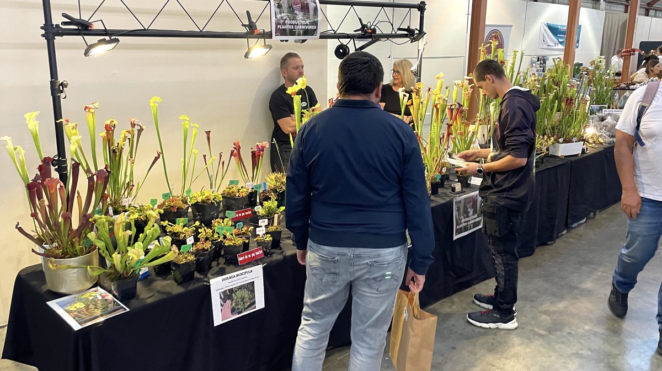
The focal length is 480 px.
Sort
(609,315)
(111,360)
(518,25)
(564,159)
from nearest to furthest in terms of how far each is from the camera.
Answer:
(111,360) → (609,315) → (564,159) → (518,25)

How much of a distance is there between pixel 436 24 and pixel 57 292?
18.9 feet

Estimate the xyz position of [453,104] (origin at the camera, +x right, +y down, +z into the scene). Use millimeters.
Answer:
(801, -532, 3172)

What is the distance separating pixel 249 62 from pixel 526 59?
6749mm

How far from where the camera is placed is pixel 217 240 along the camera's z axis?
79.5 inches

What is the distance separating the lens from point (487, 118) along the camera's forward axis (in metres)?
3.62

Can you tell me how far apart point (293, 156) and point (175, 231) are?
636 millimetres

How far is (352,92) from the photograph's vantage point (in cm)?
166

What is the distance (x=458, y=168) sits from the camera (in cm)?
289

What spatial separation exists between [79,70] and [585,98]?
4.16 metres

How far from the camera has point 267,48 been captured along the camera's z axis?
332 centimetres

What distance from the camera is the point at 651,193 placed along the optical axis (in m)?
2.44

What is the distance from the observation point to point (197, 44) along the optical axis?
337 cm

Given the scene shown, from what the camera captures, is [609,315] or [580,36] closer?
[609,315]

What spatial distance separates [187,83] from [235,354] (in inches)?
80.6

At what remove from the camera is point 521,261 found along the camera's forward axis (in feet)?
12.3

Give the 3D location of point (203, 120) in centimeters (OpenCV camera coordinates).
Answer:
(-92, -47, 349)

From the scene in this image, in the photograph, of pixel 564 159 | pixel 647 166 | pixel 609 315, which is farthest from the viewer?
pixel 564 159

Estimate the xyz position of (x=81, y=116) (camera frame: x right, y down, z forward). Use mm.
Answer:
(-1522, -421, 2955)

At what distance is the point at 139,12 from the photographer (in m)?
3.06

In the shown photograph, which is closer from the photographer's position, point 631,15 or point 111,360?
point 111,360

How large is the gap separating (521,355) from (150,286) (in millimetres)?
1885
